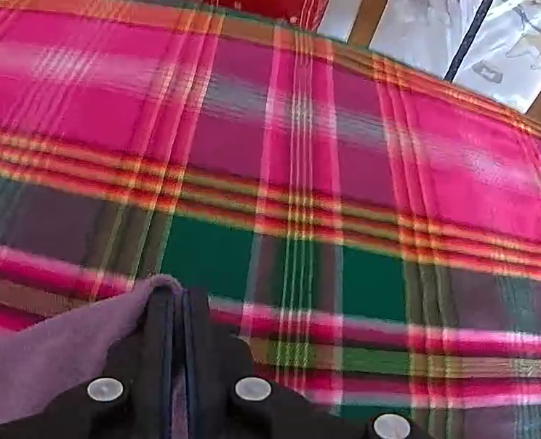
Prompt: Pixel column 287, row 378 and pixel column 485, row 142: which one is nearer to the camera? Answer in a sentence.
Response: Weighing pixel column 287, row 378 against pixel column 485, row 142 for camera distance, the nearer is pixel column 287, row 378.

Prompt: Pixel column 287, row 378 from pixel column 214, row 288, distance? Answer in a sentence.
Response: In the real scene, pixel column 287, row 378 and pixel column 214, row 288 are separated by 4.8 cm, point to point.

Prompt: I need the actual distance from pixel column 291, row 5 to pixel column 388, row 335, not the on-screen one. Answer in a sentence.
Response: The segment joining pixel column 291, row 5 and pixel column 388, row 335 has a length of 90.4 cm.

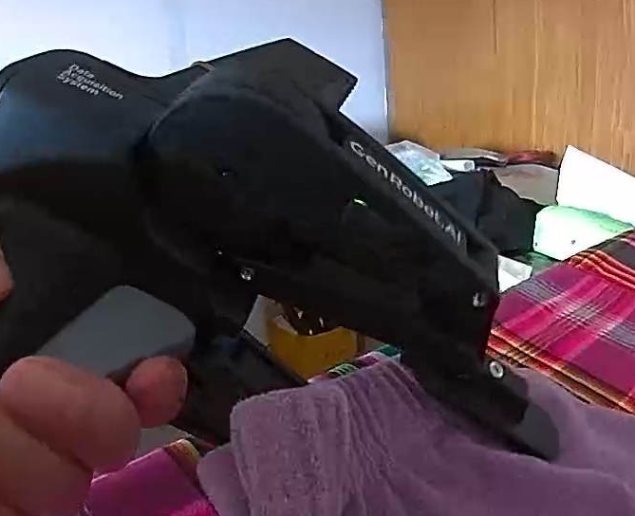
Prompt: Pixel column 464, row 59 and pixel column 29, row 509: which one is nearer to the camera? Answer in a sentence.
Response: Weighing pixel column 464, row 59 against pixel column 29, row 509 for camera distance, the nearer is pixel column 29, row 509.

Prompt: Pixel column 486, row 396 from pixel column 464, row 59, distance? Answer in a sentence.
Response: In the real scene, pixel column 486, row 396 and pixel column 464, row 59 are separated by 129.6 cm, point to point.

Prompt: I need the actual distance from pixel column 442, row 339 to pixel column 416, row 168, not the on-screen one. Answer in a sentence.
Response: The segment joining pixel column 442, row 339 and pixel column 416, row 168 has a length of 80.9 cm.

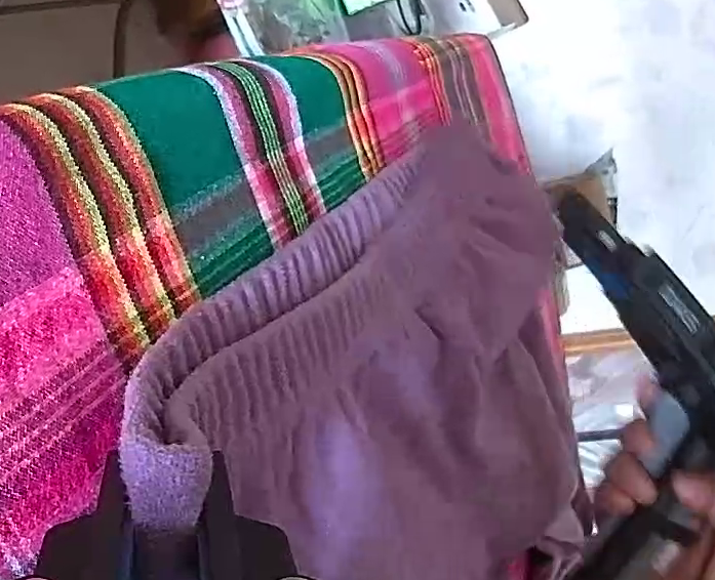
Prompt: Pixel column 88, row 39 and pixel column 251, row 220: which one is nearer to the camera? Answer in a sentence.
Response: Weighing pixel column 88, row 39 against pixel column 251, row 220 for camera distance, the nearer is pixel column 251, row 220.

Prompt: Pixel column 88, row 39 from pixel column 131, row 537, distance? Answer in a sentence.
Response: In the real scene, pixel column 88, row 39 and pixel column 131, row 537 are separated by 108.2 cm, point to point.

Prompt: I need the actual distance from pixel column 182, row 125 to pixel column 244, row 342, not the on-screen one. Answer in a sentence.
Response: The segment joining pixel column 182, row 125 and pixel column 244, row 342 has a length of 5.7 cm.

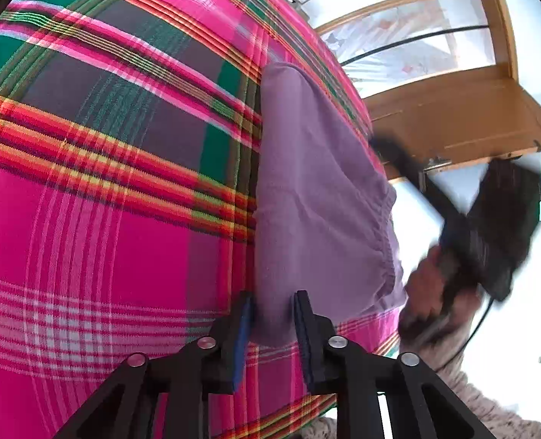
Prompt: Pixel column 92, row 178 and pixel column 419, row 87: which one is nearer to the camera? Answer in a sentence.
Response: Weighing pixel column 92, row 178 against pixel column 419, row 87 for camera distance, the nearer is pixel column 92, row 178.

Prompt: Pixel column 247, row 289 from pixel column 419, row 87, distance? Answer in a sentence.
Response: In the real scene, pixel column 247, row 289 and pixel column 419, row 87 are separated by 214.0 cm, point to point.

Prompt: I need the actual distance from pixel column 149, row 167 to pixel column 450, row 96, not the on-screen one. Answer in a sentence.
Response: The segment joining pixel column 149, row 167 and pixel column 450, row 96 has a length of 198.2 cm.

